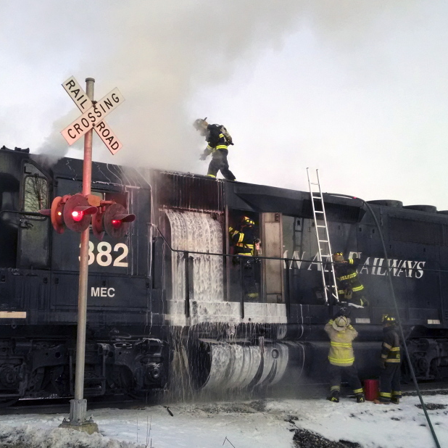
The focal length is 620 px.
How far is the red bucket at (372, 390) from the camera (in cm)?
1065.6
